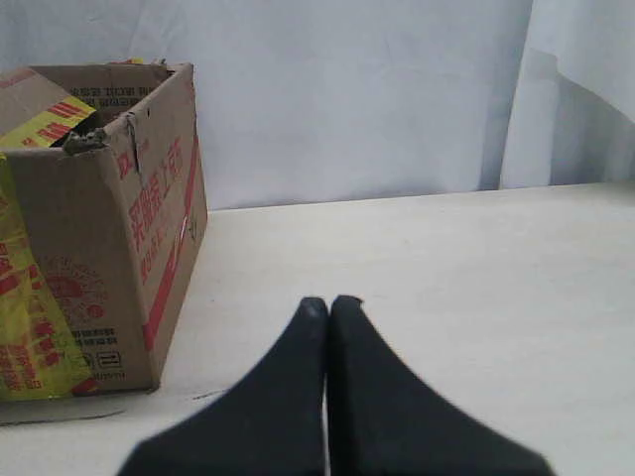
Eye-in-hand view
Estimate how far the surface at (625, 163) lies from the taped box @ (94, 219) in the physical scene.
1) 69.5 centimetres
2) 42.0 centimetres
1
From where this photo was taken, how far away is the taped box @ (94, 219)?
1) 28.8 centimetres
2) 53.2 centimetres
1
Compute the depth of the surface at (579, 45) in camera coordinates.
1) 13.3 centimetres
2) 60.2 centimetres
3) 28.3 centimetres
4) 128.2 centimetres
2
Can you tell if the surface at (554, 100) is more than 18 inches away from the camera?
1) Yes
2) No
1
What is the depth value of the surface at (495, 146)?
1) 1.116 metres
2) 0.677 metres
2
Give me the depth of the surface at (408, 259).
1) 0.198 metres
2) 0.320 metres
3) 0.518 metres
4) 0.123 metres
3
